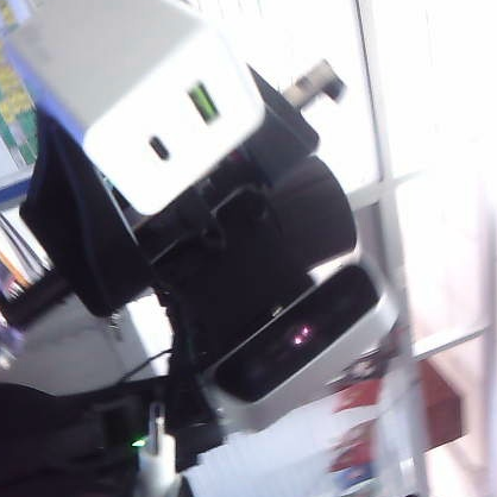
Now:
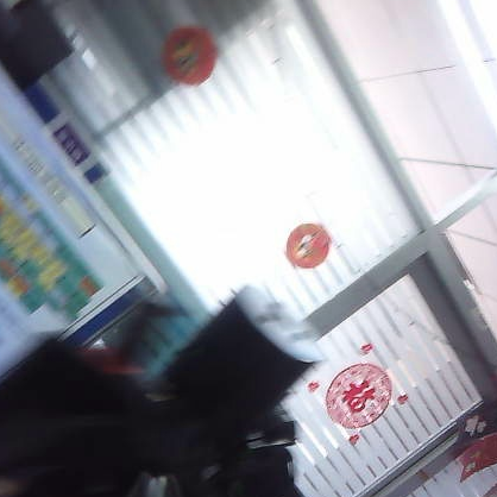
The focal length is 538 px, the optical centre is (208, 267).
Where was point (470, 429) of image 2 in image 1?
[358, 371]
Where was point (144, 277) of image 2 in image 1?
hidden
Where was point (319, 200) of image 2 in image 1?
hidden
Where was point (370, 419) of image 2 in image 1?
hidden
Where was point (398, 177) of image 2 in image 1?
[378, 121]
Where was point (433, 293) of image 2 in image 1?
[369, 242]
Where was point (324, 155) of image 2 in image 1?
hidden
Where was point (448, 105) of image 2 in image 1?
[448, 62]
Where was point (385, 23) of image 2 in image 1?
out of view
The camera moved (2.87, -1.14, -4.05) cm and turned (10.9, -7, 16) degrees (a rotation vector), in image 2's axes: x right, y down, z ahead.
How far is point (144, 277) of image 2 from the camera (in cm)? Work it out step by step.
In image 1: hidden, so can't triangulate
Estimated depth ≈ 55.0 cm
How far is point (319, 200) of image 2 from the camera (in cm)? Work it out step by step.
In image 1: hidden, so can't triangulate
Estimated depth ≈ 178.3 cm
